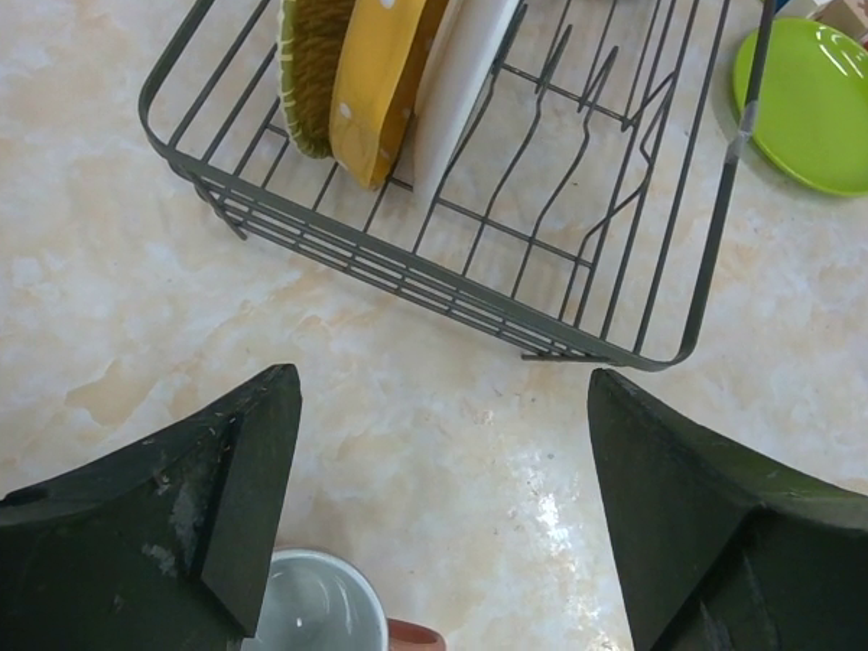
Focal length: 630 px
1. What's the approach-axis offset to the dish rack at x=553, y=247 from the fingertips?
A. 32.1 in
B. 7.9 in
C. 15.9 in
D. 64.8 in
B. 7.9 in
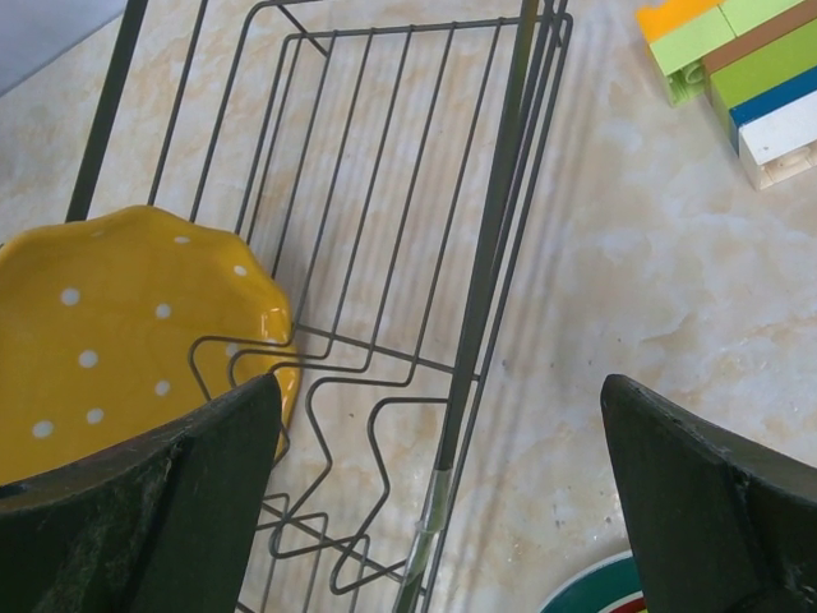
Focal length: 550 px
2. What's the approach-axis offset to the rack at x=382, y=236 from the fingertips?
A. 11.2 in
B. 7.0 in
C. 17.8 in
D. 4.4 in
B. 7.0 in
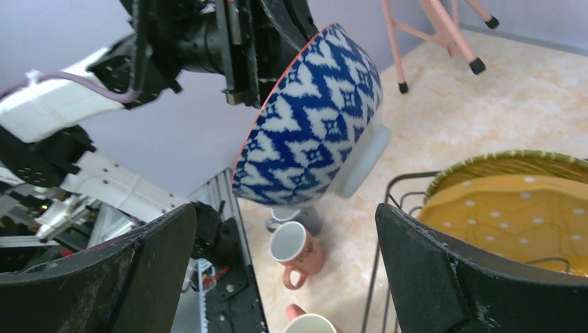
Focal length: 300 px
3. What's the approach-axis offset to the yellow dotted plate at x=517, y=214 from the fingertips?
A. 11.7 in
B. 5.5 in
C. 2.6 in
C. 2.6 in
